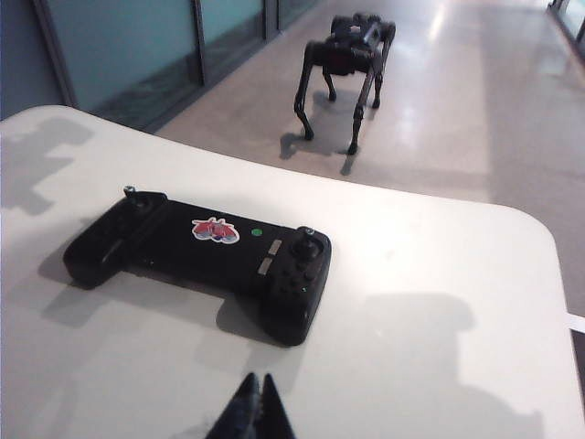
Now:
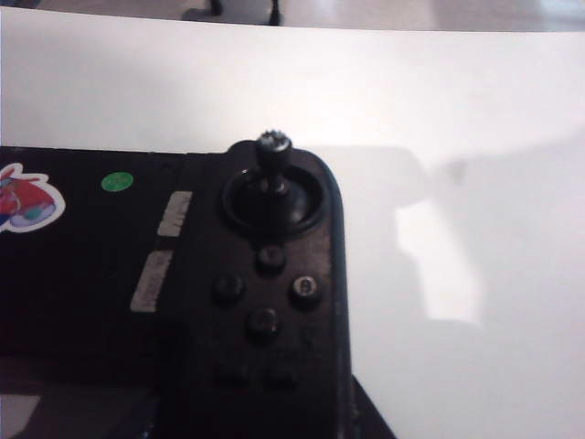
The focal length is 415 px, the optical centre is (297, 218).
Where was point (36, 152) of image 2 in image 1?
[229, 215]
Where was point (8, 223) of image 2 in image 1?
[222, 239]
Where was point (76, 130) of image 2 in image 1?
[236, 212]
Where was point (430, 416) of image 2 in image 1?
[348, 329]
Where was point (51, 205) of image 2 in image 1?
[235, 236]
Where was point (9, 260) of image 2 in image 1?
[222, 249]
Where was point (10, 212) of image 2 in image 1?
[222, 236]
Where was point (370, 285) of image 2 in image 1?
[340, 288]
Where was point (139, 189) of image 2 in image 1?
[263, 236]
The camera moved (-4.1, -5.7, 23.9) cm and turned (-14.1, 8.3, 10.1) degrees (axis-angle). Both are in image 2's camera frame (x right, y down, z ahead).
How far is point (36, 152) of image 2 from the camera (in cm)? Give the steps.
In image 1: (229, 215)
Lens distortion: small
Corrected for the turn = (229, 215) rotated by (14.1, -8.3, -10.1) degrees = (153, 128)
Parallax in x = 153 - 36 = 117 px
Pixels from centre = 153 - 297 = -144 px
Depth = (focal length * move right - pixels from centre * move ahead) / parallax = (415 * (-4.1) - (-144) * 23.9) / 117 = (-1701.5 - (-3441.6)) / 117 = 1740.1 / 117 = 14.9 cm
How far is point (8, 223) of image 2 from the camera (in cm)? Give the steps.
In image 1: (222, 239)
Lens distortion: small
Corrected for the turn = (222, 239) rotated by (14.1, -8.3, -10.1) degrees = (152, 154)
Parallax in x = 152 - 8 = 144 px
Pixels from centre = 152 - 297 = -145 px
Depth = (focal length * move right - pixels from centre * move ahead) / parallax = (415 * (-4.1) - (-145) * 23.9) / 144 = (-1701.5 - (-3465.5)) / 144 = 1764 / 144 = 12.2 cm
